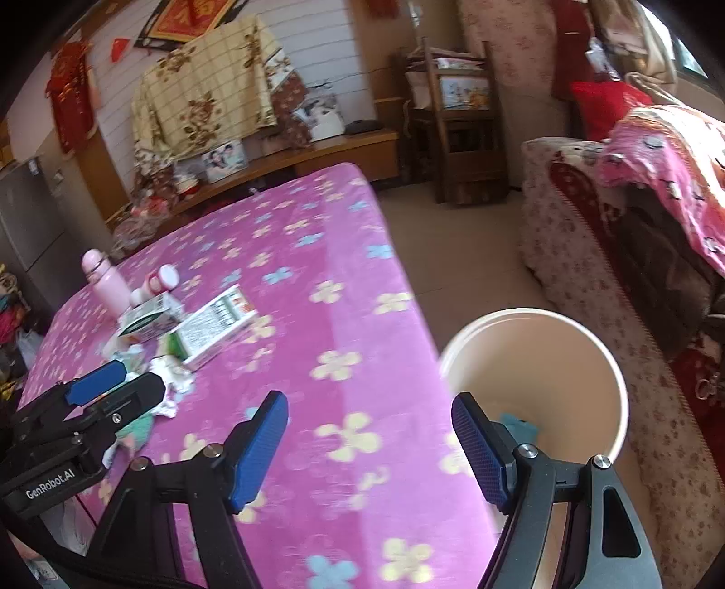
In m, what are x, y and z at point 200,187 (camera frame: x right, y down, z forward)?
(-0.976, -0.773, 1.287)

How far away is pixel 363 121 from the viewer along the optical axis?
1335 mm

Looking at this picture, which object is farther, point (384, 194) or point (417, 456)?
point (384, 194)

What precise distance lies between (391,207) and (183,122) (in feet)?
4.403

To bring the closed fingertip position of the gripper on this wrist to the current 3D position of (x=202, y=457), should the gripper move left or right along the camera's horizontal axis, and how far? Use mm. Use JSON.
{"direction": "left", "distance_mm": 51}

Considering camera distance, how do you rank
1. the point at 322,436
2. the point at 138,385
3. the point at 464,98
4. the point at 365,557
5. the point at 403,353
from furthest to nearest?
1. the point at 464,98
2. the point at 403,353
3. the point at 322,436
4. the point at 365,557
5. the point at 138,385

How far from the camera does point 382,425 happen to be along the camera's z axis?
20.6 cm

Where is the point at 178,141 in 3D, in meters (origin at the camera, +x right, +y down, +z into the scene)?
(-1.104, -1.047, 1.099)

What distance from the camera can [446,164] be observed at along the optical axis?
44.43 inches

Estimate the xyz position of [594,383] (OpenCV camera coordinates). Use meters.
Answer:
(0.321, 0.090, 0.289)

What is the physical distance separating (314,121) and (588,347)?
1.661 metres

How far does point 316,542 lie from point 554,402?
0.435 metres

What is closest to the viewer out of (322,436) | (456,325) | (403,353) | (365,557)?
(365,557)

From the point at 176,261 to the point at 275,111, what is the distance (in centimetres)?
104.5

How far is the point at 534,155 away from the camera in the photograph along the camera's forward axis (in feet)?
1.902

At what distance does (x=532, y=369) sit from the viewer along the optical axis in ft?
1.321

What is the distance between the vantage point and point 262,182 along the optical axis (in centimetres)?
135.2

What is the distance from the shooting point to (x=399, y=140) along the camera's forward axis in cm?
143.2

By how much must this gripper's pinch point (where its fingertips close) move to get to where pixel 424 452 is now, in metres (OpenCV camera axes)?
(0.041, 0.061, 0.055)

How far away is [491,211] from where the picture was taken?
1229mm

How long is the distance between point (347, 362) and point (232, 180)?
142.4 centimetres

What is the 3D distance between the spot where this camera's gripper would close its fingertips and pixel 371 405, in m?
0.096

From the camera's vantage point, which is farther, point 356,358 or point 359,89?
point 359,89

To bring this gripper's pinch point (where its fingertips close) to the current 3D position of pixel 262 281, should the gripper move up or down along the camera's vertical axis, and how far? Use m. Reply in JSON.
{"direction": "up", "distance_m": 0.091}

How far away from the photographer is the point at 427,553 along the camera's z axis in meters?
0.132

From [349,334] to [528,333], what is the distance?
0.269 metres

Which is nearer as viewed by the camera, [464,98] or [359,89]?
[464,98]
